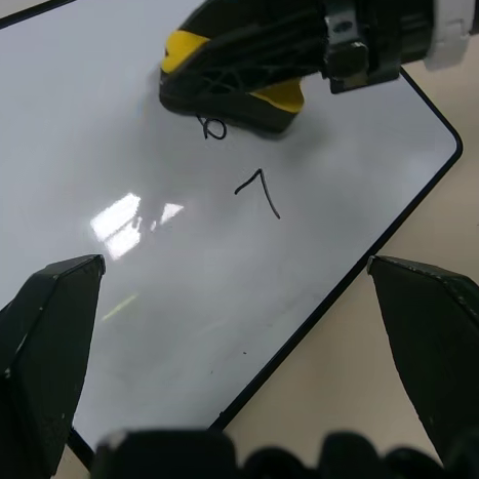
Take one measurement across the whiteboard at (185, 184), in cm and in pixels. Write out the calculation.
Physical size ≈ 19.3 cm
Edges: (46, 13), (300, 325)
Apparent size = √((300 − 46)² + (325 − 13)²) = 402 px
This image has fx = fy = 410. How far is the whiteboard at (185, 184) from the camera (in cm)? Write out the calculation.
Depth = focal length × physical size ÷ apparent size = 410 × 19.3 ÷ 402 = 19.7 cm
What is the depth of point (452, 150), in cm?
25.7
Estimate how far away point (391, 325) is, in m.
0.095
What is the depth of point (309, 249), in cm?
20.2
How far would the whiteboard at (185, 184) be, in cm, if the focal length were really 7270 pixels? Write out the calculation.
Depth = focal length × physical size ÷ apparent size = 7270 × 19.3 ÷ 402 = 349.0 cm
